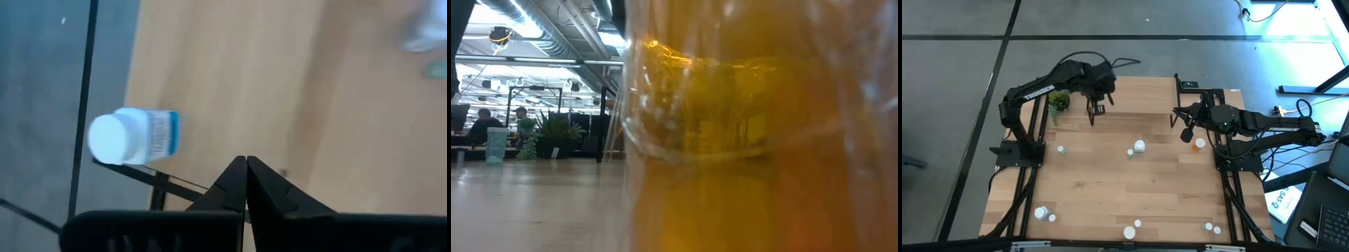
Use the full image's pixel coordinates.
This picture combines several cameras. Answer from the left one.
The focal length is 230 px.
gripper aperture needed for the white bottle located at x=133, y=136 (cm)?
around 5.0 cm
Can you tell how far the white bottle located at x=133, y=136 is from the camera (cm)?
around 17.8 cm
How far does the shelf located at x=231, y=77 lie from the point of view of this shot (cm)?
around 22.8 cm
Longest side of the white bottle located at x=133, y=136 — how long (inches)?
around 3.4 in
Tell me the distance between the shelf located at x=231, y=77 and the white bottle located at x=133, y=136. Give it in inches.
around 4.3 in
